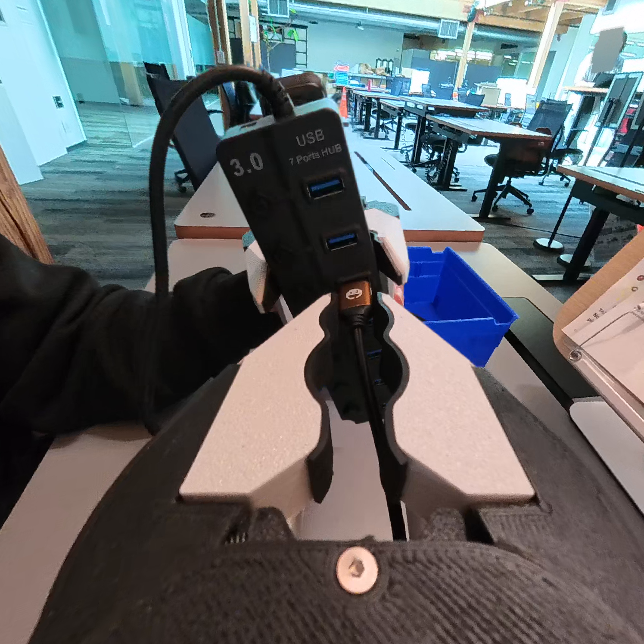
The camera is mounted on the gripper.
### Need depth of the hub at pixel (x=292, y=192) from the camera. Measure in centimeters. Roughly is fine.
The distance from the camera to the hub at pixel (x=292, y=192) is 14 cm.

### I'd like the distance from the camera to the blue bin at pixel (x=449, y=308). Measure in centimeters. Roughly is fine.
From the look of it, the blue bin at pixel (x=449, y=308) is 55 cm from the camera.

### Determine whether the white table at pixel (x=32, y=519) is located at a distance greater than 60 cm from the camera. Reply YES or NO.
NO

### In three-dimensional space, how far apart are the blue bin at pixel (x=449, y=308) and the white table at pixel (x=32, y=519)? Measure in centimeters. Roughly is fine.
Going straight from the blue bin at pixel (x=449, y=308) to the white table at pixel (x=32, y=519) covers 54 cm.

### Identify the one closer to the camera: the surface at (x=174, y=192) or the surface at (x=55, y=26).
Checking the surface at (x=174, y=192) against the surface at (x=55, y=26), the one with less depth is the surface at (x=174, y=192).

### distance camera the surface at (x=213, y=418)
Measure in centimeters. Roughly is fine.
The surface at (x=213, y=418) is at a depth of 8 cm.

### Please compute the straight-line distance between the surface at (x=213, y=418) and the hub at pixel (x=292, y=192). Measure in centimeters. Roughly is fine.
The vector from the surface at (x=213, y=418) to the hub at pixel (x=292, y=192) has a length of 9 cm.

